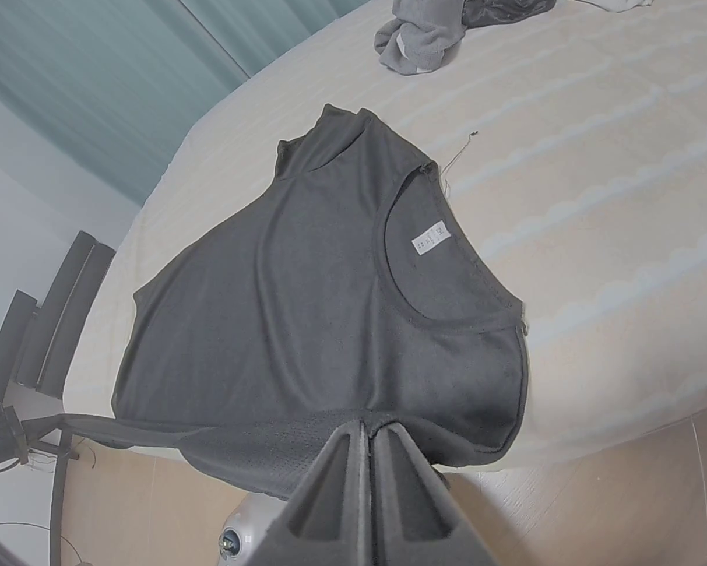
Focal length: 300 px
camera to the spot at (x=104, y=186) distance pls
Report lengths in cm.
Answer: approx. 208.6 cm
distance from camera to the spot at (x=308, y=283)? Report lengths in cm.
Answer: approx. 30.7 cm
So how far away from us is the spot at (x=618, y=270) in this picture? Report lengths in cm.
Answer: approx. 15.8 cm
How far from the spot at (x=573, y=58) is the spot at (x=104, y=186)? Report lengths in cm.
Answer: approx. 308.8 cm
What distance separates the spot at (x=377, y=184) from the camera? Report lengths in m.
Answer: approx. 0.318 m
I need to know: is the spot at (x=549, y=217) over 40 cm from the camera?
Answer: no
